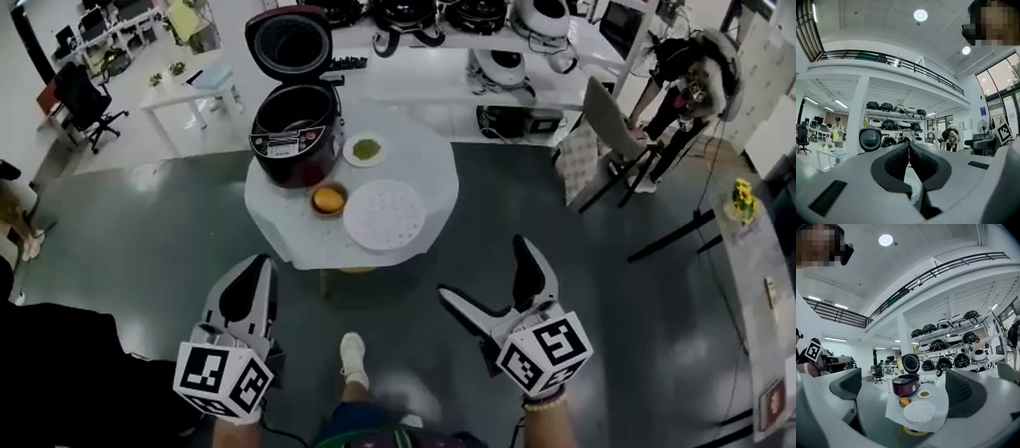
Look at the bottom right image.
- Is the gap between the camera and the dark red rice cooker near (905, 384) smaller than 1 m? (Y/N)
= Y
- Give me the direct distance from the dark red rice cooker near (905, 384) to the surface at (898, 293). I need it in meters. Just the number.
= 3.10
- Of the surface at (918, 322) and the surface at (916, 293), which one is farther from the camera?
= surface at (918, 322)
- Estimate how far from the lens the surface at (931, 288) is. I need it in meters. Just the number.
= 1.47
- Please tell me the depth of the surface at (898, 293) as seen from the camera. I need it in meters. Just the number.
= 2.57
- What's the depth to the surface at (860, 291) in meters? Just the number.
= 3.16
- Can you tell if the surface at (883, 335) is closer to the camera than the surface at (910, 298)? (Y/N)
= N
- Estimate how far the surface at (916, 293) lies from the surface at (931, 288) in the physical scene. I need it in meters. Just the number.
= 0.40
